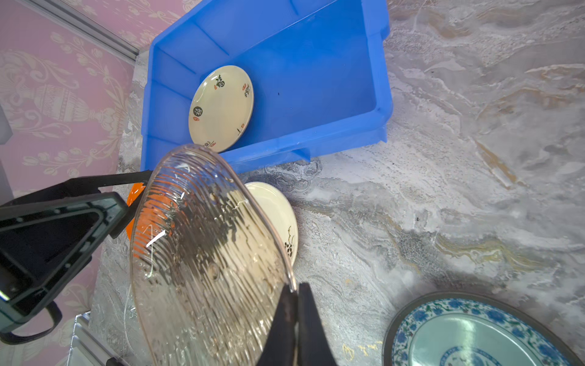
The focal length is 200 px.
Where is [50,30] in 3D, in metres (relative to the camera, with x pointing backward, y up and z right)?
(-0.508, 0.343, -0.601)

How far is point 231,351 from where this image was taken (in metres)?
0.119

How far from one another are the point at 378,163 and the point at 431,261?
0.114 meters

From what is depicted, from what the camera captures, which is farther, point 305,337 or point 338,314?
point 338,314

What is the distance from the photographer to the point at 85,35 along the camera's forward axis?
55.6cm

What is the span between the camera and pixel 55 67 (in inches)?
20.32

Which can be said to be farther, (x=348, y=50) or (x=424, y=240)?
(x=348, y=50)

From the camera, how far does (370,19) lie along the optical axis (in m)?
0.181

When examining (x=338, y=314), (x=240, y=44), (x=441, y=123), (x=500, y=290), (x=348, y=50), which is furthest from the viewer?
(x=240, y=44)

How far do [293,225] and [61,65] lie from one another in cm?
72.4

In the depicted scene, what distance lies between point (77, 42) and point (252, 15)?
0.578 metres

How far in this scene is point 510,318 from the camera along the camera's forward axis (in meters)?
0.179

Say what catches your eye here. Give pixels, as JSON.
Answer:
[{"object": "held plate", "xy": [202, 253]}]

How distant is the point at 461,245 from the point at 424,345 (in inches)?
4.07

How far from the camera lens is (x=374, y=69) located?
174 millimetres

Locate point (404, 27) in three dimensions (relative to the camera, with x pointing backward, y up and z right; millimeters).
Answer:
(-263, 181, 144)

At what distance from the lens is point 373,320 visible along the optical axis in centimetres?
23.5

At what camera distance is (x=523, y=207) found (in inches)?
7.54
